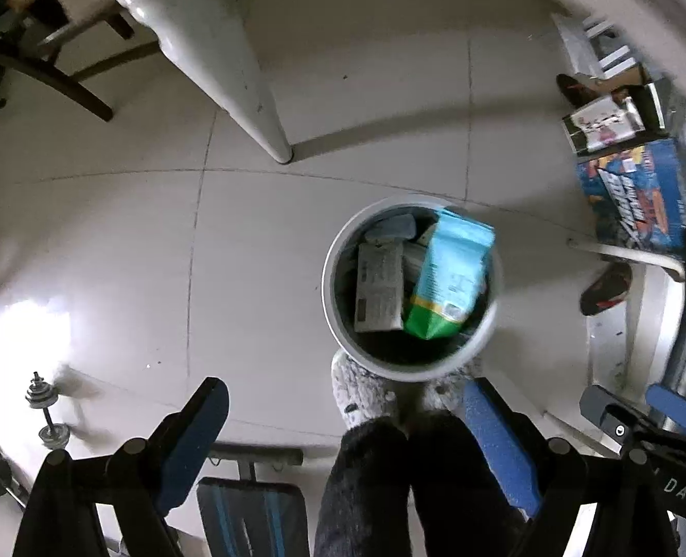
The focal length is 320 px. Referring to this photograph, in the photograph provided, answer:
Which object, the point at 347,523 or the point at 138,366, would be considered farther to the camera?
the point at 138,366

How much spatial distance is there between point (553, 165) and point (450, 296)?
572mm

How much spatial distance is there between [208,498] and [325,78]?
3.554 ft

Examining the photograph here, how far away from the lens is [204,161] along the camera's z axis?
0.66 meters

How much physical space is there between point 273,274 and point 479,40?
2.731 feet

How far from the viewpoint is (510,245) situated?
2.222 ft

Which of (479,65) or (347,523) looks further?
(479,65)

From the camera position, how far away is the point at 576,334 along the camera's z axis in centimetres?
69.8

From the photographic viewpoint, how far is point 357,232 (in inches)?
16.99

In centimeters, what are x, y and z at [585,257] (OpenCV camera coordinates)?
(66.4, -6.4, 68.1)

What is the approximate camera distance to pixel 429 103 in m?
0.65

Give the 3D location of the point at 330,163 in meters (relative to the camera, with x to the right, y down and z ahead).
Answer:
(-0.027, -0.252, 0.661)

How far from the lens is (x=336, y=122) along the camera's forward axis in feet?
2.14

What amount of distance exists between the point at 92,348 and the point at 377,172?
36.18 inches

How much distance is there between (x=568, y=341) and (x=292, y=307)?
0.74 metres

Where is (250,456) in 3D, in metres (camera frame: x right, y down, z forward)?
(-0.236, 0.447, 0.686)

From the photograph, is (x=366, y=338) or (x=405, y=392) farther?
(x=405, y=392)

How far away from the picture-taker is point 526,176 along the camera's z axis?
662 millimetres

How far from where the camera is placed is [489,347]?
69.8cm

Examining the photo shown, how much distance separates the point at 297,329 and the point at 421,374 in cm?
34.6

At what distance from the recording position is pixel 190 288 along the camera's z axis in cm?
68.5
